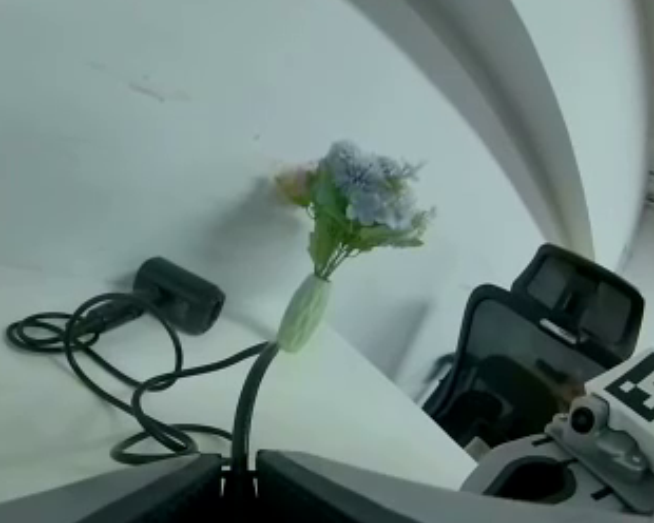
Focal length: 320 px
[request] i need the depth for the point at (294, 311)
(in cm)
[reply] 48.3 cm.
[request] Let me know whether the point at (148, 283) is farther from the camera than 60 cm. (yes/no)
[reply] No.
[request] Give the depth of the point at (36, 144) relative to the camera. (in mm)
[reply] 294 mm.
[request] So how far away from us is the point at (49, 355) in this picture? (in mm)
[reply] 223 mm.
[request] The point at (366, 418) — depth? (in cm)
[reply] 41.8 cm.
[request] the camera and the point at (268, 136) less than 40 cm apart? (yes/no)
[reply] No.
